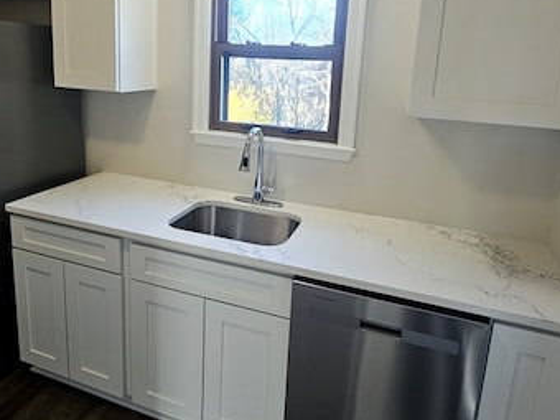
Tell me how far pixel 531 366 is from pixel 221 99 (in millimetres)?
1620

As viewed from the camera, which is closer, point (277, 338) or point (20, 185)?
point (277, 338)

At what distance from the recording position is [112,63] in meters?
1.82

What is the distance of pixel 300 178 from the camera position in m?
2.07

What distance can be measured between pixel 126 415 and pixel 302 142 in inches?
56.9

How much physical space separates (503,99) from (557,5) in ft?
1.05

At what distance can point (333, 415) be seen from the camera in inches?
63.1

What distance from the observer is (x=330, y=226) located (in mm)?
1863

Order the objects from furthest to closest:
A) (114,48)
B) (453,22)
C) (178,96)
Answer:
1. (178,96)
2. (114,48)
3. (453,22)

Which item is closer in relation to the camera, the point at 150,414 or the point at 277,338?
the point at 277,338

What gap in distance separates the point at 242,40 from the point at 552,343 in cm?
166

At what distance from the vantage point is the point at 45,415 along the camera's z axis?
1955 mm

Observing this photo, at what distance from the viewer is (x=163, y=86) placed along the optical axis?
7.01 ft

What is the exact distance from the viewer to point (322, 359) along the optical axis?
1542 millimetres

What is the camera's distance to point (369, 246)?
1683mm

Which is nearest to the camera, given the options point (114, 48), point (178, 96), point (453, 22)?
point (453, 22)

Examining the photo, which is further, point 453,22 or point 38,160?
point 38,160

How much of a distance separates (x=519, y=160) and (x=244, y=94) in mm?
1239

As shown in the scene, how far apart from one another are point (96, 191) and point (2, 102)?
0.58 m

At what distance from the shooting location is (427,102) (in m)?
1.54

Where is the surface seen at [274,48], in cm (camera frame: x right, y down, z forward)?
(-3, -78, 195)

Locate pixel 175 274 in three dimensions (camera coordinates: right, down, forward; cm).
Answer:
(-41, 23, 167)

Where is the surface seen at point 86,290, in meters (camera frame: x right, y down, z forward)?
(-0.83, 0.33, 1.84)
